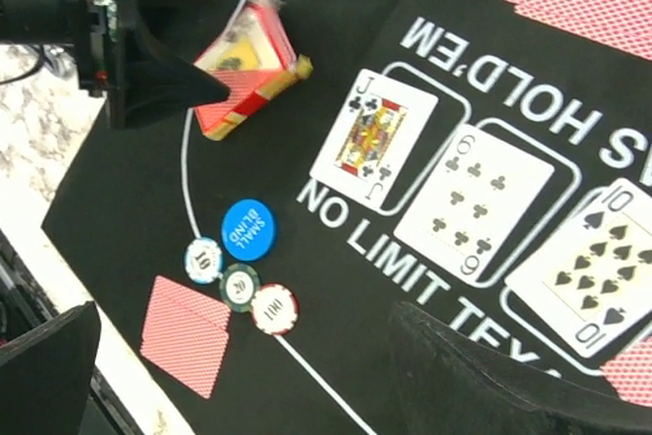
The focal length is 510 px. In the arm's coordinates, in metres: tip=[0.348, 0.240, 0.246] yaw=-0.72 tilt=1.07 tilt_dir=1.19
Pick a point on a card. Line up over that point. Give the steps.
Card: at (380, 121)
Where the gripper would land: (431, 306)
Gap right in the picture ~ -0.028 m
Gap up in the picture ~ 0.132 m
Picture right, in the arm's axes = (cos(yaw), sin(yaw)) = (cos(-0.72), sin(-0.72)) = (0.752, -0.659)
Picture up, in the arm's axes = (-sin(yaw), cos(yaw)) = (0.659, 0.752)
Move = gap right * picture right + gap up * picture up = -0.028 * (0.752, -0.659) + 0.132 * (0.659, 0.752) = (0.066, 0.118) m
Target = tip + move = (0.348, 0.240) + (0.066, 0.118) = (0.414, 0.358) m
Length of the move = sqrt(0.066**2 + 0.118**2) = 0.135 m
Lined up before the move (within 0.02 m)? 0.135 >= 0.02, so no
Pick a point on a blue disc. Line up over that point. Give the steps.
Blue disc: at (247, 222)
Where the gripper would land: (431, 306)
Gap right in the picture ~ -0.142 m
Gap up in the picture ~ 0.070 m
Picture right, in the arm's axes = (cos(yaw), sin(yaw)) = (cos(-0.72), sin(-0.72)) = (0.752, -0.659)
Picture up, in the arm's axes = (-sin(yaw), cos(yaw)) = (0.659, 0.752)
Move = gap right * picture right + gap up * picture up = -0.142 * (0.752, -0.659) + 0.070 * (0.659, 0.752) = (-0.061, 0.146) m
Target = tip + move = (0.348, 0.240) + (-0.061, 0.146) = (0.287, 0.386) m
Length of the move = sqrt((-0.061)**2 + 0.146**2) = 0.158 m
Lined up before the move (within 0.02 m)? 0.158 >= 0.02, so no
